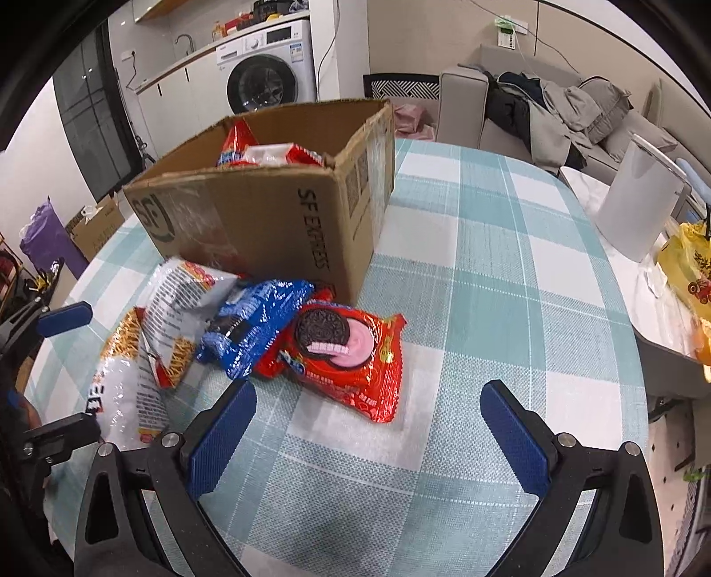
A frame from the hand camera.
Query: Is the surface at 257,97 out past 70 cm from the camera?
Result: Yes.
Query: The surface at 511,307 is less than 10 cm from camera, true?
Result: No.
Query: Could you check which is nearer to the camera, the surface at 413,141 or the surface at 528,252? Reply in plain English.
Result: The surface at 528,252, I think.
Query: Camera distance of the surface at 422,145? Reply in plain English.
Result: The camera is 36.4 cm from the surface at 422,145.
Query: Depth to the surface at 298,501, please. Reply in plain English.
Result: The surface at 298,501 sits about 11.4 cm away.
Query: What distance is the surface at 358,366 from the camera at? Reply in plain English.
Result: The camera is 13.5 cm from the surface at 358,366.
